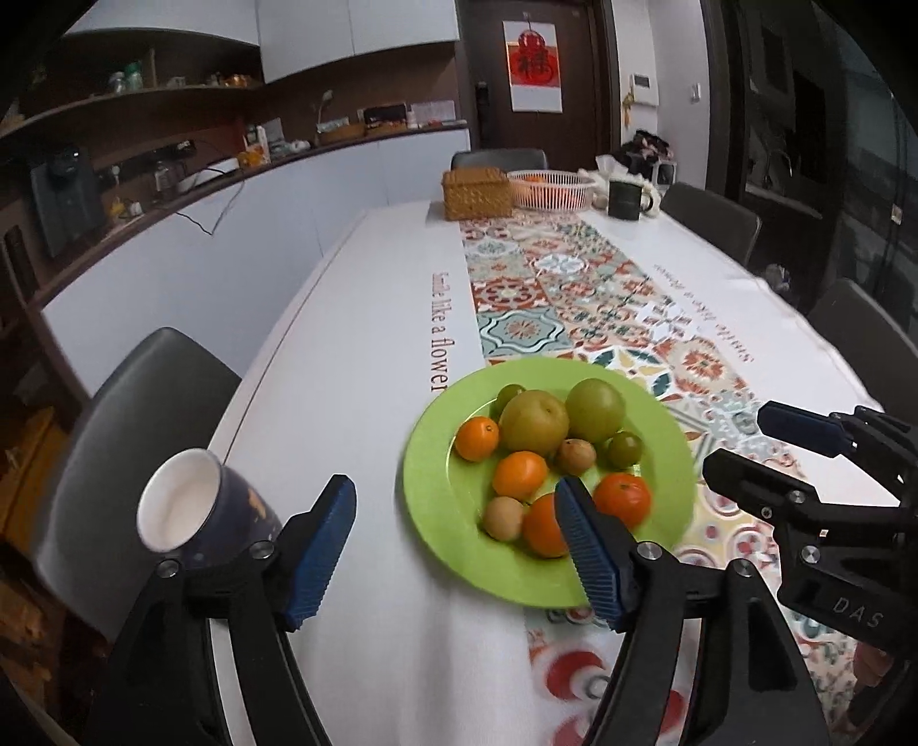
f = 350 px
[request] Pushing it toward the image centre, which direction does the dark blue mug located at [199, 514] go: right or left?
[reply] Right
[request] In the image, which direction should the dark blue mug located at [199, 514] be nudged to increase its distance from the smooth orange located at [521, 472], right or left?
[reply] Left
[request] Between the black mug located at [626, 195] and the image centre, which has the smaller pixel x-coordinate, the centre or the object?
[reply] The centre
